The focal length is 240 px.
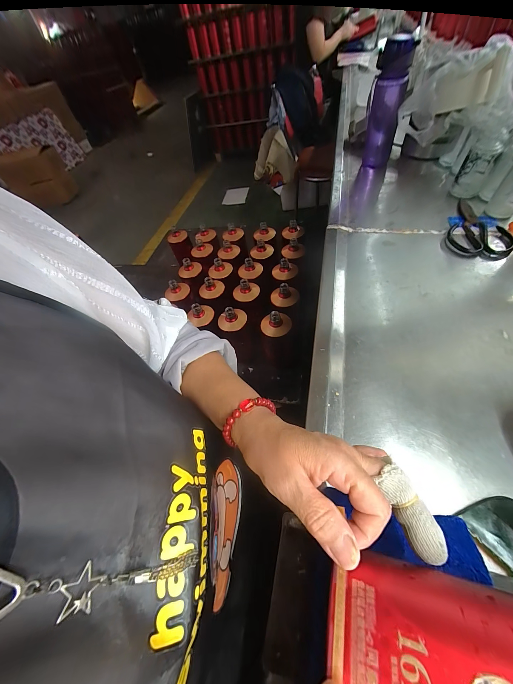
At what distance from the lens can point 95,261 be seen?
0.680 feet

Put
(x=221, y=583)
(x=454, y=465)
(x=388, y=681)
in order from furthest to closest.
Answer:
(x=454, y=465) → (x=221, y=583) → (x=388, y=681)

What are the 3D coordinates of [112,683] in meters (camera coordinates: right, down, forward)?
(-0.064, 0.152, 0.109)

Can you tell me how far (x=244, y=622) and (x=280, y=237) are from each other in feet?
3.038

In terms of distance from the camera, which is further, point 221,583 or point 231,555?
point 231,555

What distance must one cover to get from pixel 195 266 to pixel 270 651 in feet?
2.777

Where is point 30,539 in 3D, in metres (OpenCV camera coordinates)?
(-0.103, 0.090, 0.112)

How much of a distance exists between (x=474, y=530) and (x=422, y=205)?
2.103 ft

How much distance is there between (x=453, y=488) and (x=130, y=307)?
0.374m

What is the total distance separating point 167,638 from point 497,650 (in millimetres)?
166

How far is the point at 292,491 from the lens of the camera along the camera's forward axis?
0.162 metres

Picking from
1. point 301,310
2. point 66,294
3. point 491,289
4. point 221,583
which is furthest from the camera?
point 301,310

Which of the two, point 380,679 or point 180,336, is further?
point 180,336

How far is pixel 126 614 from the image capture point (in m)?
0.132

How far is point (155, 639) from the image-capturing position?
5.23 inches

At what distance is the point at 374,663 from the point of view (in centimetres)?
12.0

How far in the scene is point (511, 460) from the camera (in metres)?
0.261

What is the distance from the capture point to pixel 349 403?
1.033 ft

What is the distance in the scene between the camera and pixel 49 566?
0.120 meters

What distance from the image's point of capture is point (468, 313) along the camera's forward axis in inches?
22.58

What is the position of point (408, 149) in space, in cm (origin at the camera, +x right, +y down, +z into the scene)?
(43.6, -55.1, 70.0)

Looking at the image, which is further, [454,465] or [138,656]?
[454,465]

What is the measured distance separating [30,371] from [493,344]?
823 mm
